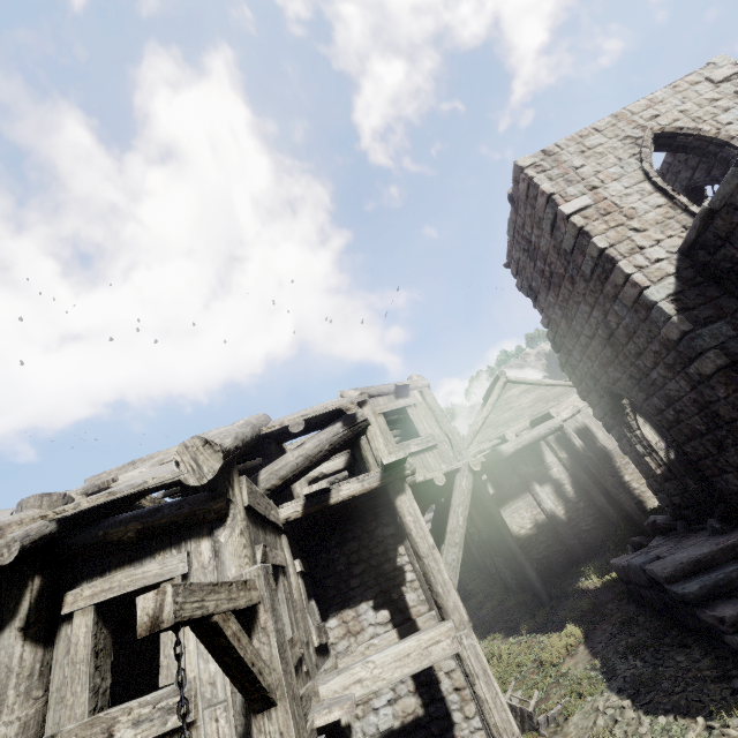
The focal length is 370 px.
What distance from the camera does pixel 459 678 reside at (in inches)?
287

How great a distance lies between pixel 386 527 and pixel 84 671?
609 centimetres

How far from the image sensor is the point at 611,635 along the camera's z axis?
29.3 ft

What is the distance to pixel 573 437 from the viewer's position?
51.0 ft

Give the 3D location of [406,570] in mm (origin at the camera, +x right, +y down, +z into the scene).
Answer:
(847, 4546, 8336)

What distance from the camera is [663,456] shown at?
10.4 m

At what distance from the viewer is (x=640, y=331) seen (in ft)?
27.6

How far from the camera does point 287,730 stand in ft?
8.43

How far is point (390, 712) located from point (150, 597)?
756 cm

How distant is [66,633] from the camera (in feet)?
13.1

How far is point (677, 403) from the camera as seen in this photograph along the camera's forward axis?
8336 mm

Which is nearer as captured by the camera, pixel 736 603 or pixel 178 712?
pixel 178 712

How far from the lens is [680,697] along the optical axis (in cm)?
607

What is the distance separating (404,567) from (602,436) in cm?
1394

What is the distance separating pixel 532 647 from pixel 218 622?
12.1 metres

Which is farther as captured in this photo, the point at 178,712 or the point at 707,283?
the point at 707,283

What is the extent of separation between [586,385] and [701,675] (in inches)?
302

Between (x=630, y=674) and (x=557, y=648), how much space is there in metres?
2.53

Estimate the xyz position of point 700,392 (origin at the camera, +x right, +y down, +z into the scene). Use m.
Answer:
(6.77, 0.48, 7.54)

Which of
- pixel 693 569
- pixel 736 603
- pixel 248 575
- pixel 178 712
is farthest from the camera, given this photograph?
pixel 693 569

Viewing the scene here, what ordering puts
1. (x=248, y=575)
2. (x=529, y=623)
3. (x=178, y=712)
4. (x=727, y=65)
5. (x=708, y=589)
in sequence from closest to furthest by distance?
(x=178, y=712), (x=248, y=575), (x=708, y=589), (x=727, y=65), (x=529, y=623)

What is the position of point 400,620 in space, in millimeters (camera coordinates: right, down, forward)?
(673, 5350, 7836)

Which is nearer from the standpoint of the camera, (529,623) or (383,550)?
(383,550)
